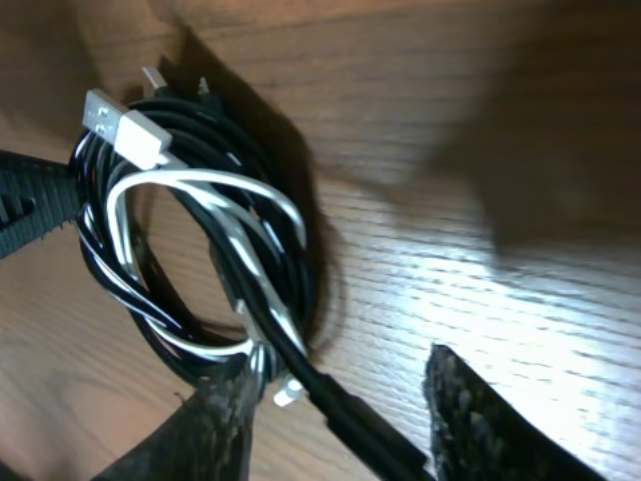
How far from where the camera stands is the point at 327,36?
0.112m

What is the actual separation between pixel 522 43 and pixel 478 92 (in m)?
0.013

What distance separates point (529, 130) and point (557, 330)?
50mm

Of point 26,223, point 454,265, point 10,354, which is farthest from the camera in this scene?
point 10,354

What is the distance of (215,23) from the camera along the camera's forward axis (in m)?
0.130

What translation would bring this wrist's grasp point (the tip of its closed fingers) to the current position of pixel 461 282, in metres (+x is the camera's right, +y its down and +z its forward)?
(0.036, -0.023, 0.021)

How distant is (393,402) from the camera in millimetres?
144

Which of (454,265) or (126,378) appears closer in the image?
(454,265)

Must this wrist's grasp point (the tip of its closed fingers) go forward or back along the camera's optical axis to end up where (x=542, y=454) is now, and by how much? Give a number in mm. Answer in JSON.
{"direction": "back", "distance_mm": 38}

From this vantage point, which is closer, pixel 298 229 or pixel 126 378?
pixel 298 229

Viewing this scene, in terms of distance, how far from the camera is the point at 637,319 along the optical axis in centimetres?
9.6

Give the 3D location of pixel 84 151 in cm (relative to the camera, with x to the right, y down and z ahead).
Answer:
(-8.4, -3.2, 15.5)

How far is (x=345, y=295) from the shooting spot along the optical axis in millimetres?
139

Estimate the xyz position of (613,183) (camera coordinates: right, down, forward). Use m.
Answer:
(0.062, -0.012, 0.090)

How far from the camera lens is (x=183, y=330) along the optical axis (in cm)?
18.3

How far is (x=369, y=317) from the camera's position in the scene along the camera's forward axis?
5.38 inches

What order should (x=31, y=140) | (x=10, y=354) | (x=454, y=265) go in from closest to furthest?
(x=454, y=265) < (x=31, y=140) < (x=10, y=354)

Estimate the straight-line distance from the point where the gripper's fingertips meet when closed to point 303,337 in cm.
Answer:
5.0

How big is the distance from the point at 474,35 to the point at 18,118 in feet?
0.694

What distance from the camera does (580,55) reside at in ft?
0.281

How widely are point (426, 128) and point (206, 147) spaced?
6.3 cm

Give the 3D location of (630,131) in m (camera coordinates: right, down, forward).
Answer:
(0.063, -0.022, 0.085)

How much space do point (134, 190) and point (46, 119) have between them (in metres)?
0.060

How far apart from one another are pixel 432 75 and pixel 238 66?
60 millimetres

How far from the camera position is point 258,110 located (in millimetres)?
132

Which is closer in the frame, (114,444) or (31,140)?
(31,140)

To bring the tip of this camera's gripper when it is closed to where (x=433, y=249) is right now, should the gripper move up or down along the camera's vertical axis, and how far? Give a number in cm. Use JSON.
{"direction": "up", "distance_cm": 3.2}
